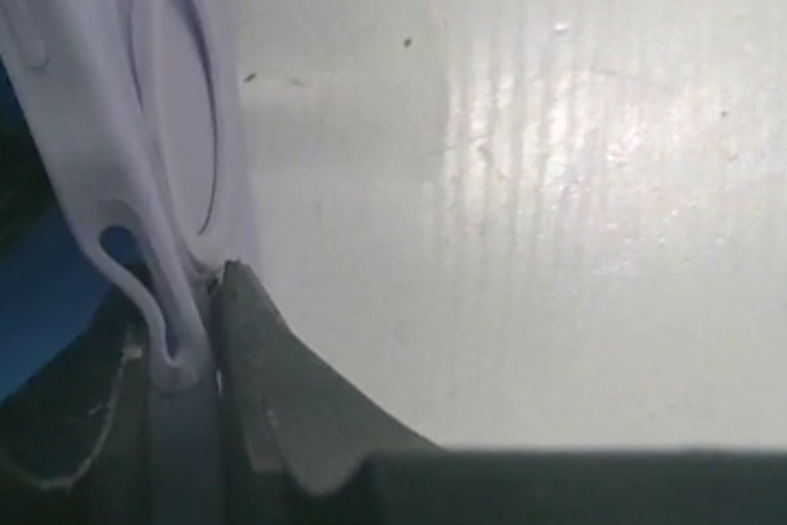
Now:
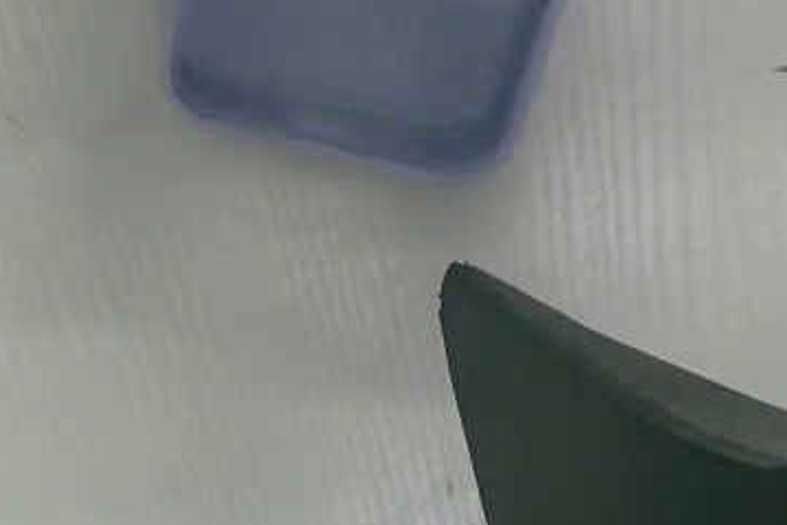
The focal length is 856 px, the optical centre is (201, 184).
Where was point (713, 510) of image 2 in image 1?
on the gripper
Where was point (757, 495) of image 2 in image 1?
on the gripper
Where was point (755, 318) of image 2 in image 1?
out of view
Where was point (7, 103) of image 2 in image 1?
out of view
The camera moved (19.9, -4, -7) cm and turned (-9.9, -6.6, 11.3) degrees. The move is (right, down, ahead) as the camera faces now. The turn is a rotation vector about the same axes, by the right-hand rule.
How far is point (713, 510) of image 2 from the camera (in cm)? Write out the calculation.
In image 1: it moves with the camera, so can't triangulate
Depth: about 7.0 cm
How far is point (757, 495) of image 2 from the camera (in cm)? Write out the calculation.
In image 1: it moves with the camera, so can't triangulate
Depth: about 6.5 cm
